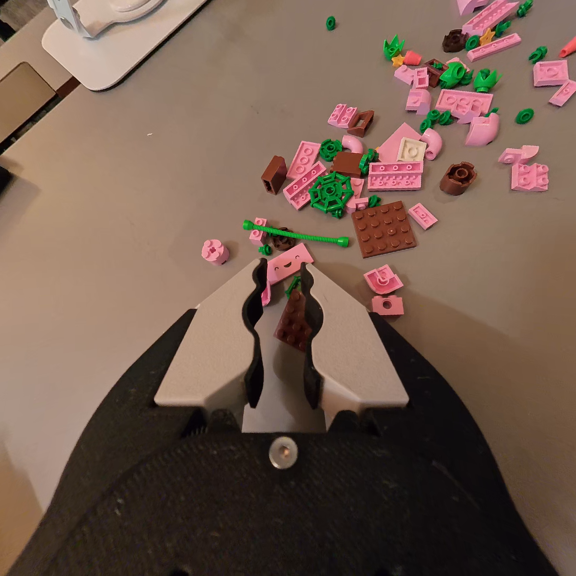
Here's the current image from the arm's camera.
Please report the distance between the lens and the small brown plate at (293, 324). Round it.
6 inches

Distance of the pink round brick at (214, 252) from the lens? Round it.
6 inches

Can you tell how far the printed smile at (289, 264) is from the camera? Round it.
6 inches

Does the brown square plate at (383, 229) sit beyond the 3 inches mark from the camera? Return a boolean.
true

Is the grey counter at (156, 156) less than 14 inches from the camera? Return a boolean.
true

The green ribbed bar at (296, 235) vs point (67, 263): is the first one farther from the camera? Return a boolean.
false

